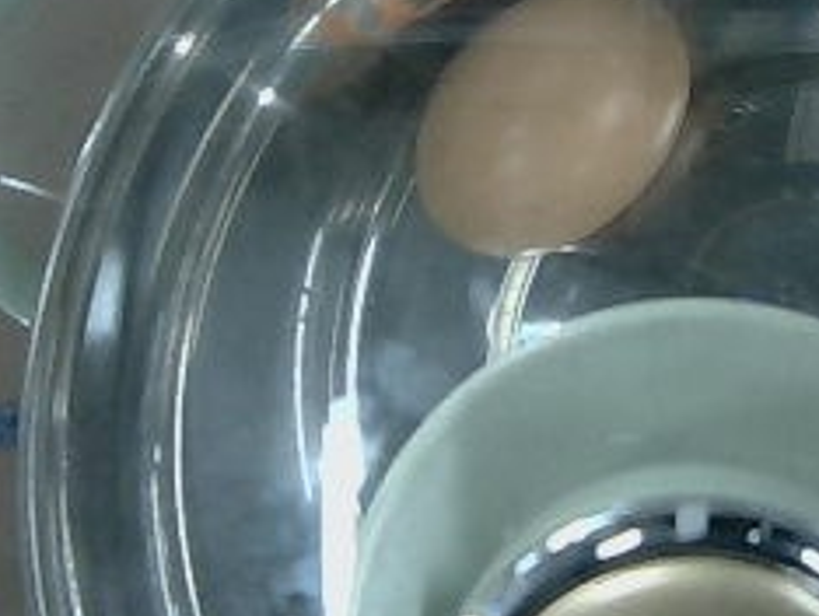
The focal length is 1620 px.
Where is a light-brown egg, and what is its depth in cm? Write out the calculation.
Pixel: (551, 117)
Edge pixels: (443, 230), (663, 9)
Span in pixels = sqrt((663 - 443)^2 + (230 - 9)^2) = 312 px
True span: about 5.2 cm
Distance from the camera = focal length * true span / span in pixels = 1620 * 5.2 / 312 = 27.0 cm
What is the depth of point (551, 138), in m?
0.268
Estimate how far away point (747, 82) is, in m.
0.265
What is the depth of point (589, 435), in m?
0.152
